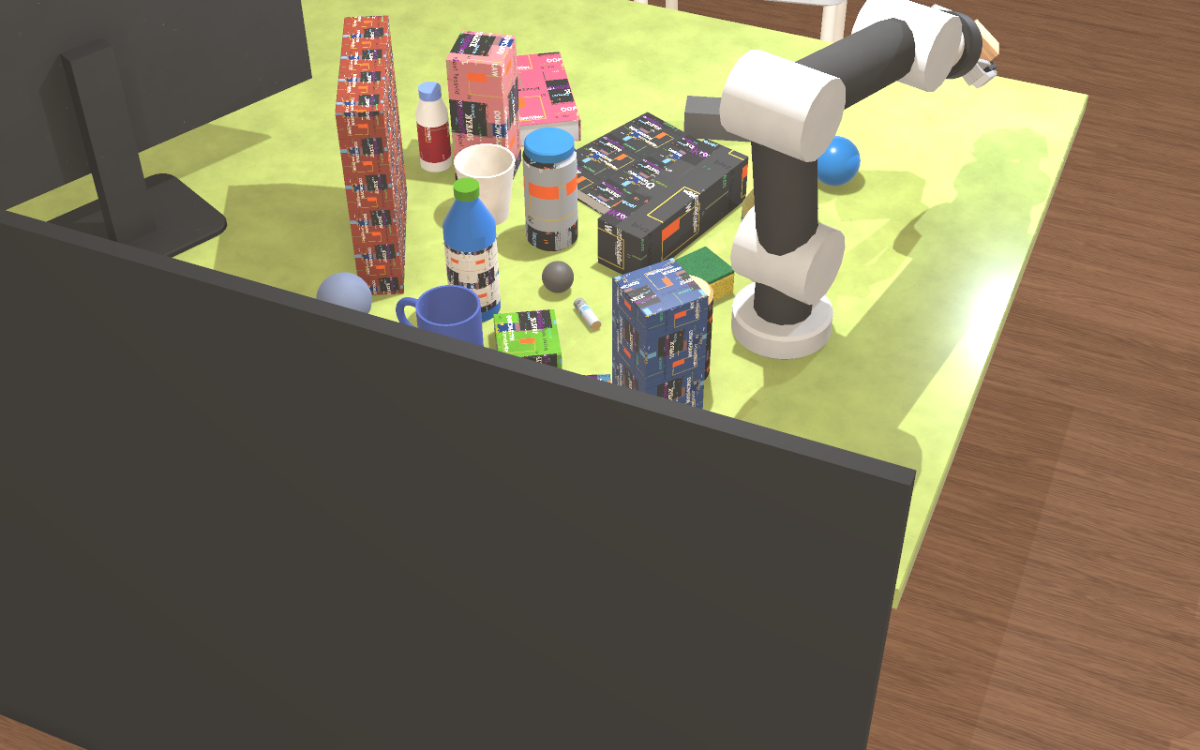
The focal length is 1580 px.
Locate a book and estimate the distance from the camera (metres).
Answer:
[627,159], 2.150 metres

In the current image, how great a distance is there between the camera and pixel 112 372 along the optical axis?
169.5 cm

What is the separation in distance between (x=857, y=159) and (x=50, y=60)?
101.8 centimetres

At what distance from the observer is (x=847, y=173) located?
2095 mm

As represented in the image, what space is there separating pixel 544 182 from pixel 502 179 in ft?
0.29

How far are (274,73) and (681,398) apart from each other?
77.9 cm

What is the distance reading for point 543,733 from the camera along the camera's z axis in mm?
1797

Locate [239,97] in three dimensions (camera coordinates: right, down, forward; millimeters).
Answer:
(-471, -364, 2070)

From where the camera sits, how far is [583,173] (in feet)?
6.97

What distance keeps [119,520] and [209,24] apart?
62.5 centimetres

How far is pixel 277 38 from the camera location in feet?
6.78

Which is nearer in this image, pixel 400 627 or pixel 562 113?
pixel 400 627

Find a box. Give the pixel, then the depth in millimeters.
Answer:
(529, 336), 1861 millimeters

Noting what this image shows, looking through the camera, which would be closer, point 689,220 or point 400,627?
point 400,627

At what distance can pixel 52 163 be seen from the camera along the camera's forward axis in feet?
6.32

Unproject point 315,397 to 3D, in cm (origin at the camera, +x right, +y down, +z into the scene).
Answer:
(-28.4, 2.2, 157.9)

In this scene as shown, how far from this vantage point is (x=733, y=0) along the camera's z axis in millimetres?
3994

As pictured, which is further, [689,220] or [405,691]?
[689,220]

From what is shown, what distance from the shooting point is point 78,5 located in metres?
1.84
